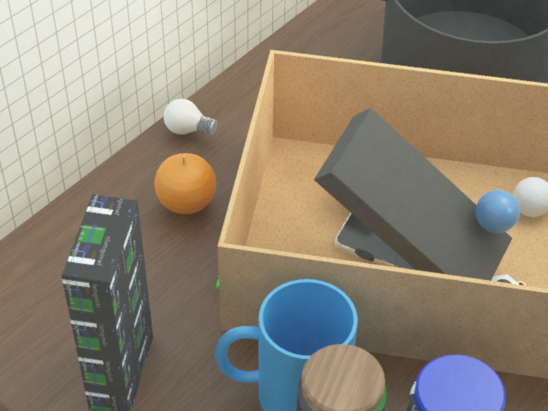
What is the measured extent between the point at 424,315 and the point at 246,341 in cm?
16.9

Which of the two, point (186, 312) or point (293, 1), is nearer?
point (186, 312)

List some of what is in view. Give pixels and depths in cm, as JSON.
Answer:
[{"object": "mug", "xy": [295, 330], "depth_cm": 98.1}]

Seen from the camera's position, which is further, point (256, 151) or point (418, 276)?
point (256, 151)

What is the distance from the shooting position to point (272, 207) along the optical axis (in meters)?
1.132

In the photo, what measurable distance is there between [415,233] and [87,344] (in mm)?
307

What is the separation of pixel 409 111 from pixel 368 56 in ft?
0.576

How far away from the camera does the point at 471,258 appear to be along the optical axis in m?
1.026

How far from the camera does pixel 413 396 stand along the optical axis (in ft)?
2.923

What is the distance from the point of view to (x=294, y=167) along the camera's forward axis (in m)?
1.170

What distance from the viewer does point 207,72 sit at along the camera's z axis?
135.9cm

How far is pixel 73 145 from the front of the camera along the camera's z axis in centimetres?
121.7

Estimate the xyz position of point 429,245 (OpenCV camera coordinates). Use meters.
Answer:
(0.140, 0.036, 1.005)

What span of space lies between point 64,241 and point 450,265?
14.87 inches

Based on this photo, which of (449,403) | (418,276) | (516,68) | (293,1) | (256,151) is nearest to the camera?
(449,403)

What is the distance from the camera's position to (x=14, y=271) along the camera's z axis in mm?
1076

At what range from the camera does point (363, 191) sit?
38.63 inches

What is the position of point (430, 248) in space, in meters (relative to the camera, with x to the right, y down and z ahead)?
(0.140, 0.039, 1.005)
